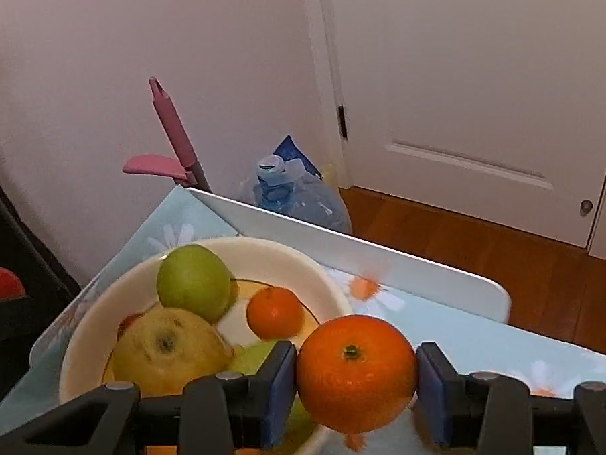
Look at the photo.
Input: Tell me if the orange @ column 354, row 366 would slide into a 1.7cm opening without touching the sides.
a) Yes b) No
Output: b)
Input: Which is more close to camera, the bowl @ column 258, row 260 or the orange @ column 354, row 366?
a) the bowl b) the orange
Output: b)
